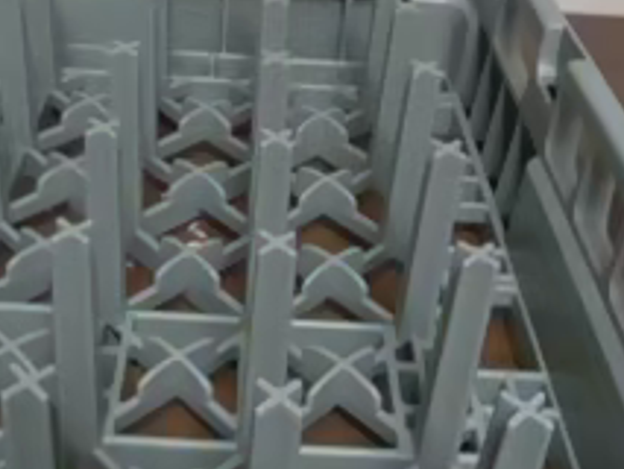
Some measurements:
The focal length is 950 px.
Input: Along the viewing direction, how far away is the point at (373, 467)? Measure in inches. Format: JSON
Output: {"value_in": 11.6}
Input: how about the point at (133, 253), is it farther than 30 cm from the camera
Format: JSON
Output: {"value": true}
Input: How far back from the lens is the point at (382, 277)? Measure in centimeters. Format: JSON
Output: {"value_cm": 37.7}
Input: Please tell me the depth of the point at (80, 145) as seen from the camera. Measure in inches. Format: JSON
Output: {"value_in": 16.8}
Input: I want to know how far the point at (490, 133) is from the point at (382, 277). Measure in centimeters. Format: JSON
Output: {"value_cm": 9.5}
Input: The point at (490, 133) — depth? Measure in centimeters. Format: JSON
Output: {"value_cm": 42.7}
